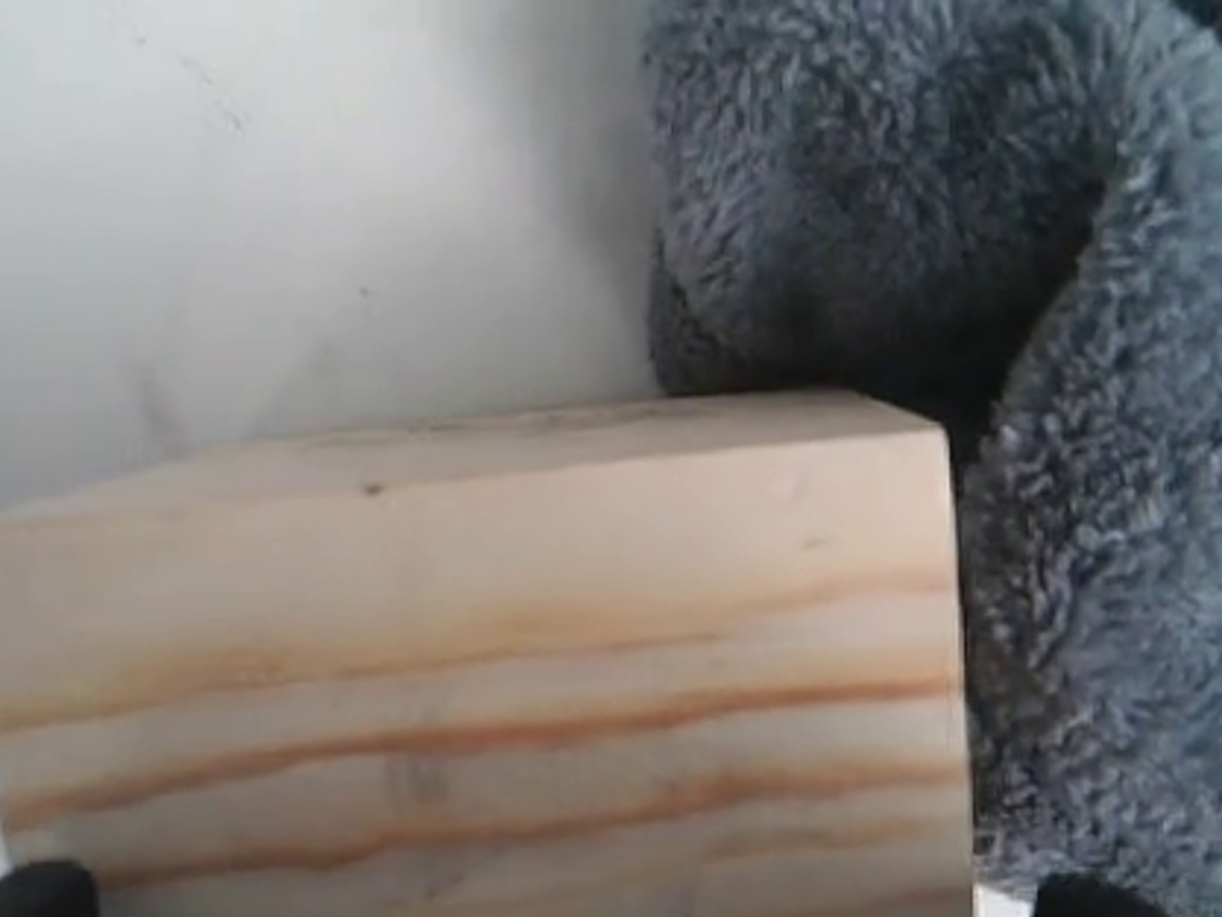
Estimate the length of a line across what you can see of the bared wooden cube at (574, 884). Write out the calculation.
Actual size ~ 6.8 cm
Opposite edges: (107, 912), (967, 861)
Apparent size = sqrt((967 - 107)**2 + (912 - 861)**2) = 862 px
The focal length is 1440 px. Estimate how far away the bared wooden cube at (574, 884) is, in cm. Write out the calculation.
Distance = focal length * actual size / apparent size = 1440 * 6.8 / 862 = 11.4 cm
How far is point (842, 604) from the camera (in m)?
0.108
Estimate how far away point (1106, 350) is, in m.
0.116
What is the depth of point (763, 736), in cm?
11.0
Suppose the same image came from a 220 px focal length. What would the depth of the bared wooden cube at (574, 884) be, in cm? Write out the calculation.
Distance = focal length * actual size / apparent size = 220 * 6.8 / 862 = 1.7 cm
